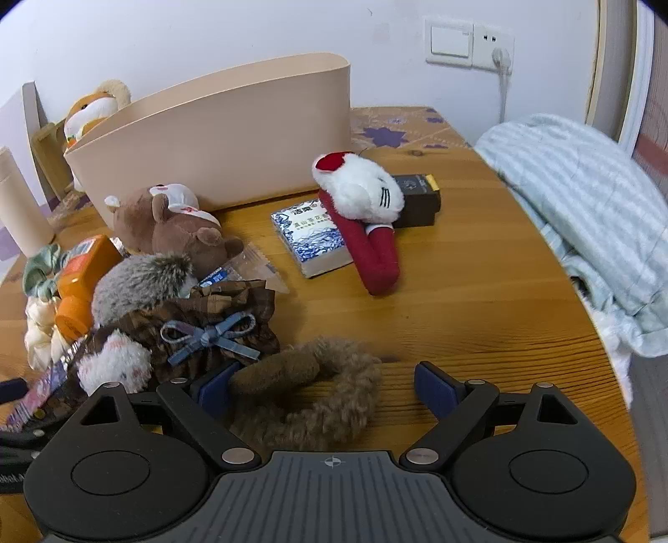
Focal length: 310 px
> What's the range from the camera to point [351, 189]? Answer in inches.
7.5 in.
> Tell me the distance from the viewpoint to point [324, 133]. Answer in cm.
24.0 cm.
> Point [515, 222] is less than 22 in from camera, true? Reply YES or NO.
YES.
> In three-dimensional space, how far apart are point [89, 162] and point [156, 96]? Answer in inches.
7.9 in.
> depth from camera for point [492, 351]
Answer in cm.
16.8 cm.
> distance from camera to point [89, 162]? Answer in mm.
203 mm.
